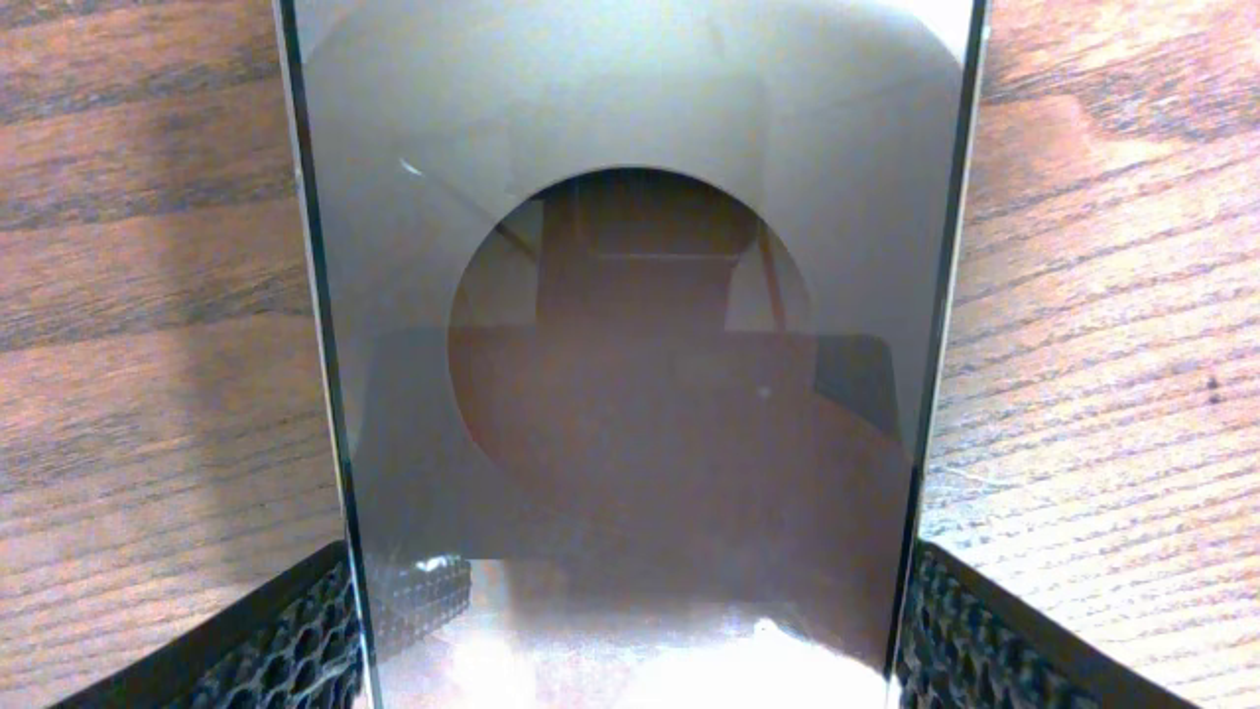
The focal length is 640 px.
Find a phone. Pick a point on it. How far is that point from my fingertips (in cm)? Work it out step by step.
Where the fingertips would meet: at (627, 581), depth ~ 9.5 cm
Phone: at (632, 190), depth ~ 8.2 cm
Forward = object depth - fingertip depth = 8.2 - 9.5 = -1.3 cm
Right of the fingertips ~ 0.1 cm
Down from the fingertips ~ -5.5 cm
Total distance = sqrt(forward**2 + right**2 + down**2) = sqrt((-1.3)**2 + 0.1**2 + (-5.5)**2) = 5.7 cm
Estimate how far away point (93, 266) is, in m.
0.08
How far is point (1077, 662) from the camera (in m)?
0.06
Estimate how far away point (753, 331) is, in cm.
8.7
